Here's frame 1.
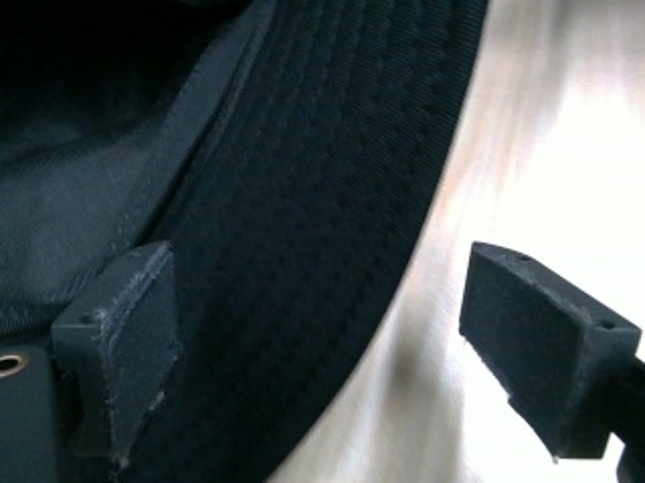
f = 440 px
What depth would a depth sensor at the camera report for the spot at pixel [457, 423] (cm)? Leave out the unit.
11.4

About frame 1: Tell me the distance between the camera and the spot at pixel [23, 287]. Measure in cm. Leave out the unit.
13.7

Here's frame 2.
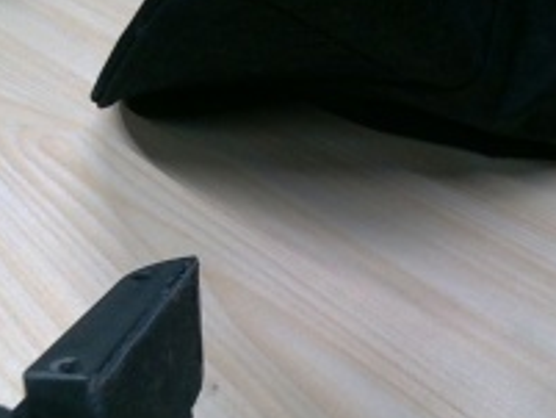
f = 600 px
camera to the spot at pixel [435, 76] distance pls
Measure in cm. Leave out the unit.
17.3

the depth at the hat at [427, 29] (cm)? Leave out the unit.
16.0

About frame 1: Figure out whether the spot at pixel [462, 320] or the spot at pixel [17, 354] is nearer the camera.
spot at pixel [17, 354]

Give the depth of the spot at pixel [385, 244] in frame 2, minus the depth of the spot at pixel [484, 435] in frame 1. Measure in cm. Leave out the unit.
6.8

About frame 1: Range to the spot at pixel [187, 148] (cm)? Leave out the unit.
16.2

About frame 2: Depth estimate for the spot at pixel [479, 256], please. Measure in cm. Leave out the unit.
17.3

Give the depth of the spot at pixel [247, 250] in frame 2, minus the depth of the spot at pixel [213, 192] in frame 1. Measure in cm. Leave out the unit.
3.2

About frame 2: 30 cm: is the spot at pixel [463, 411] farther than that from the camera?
no

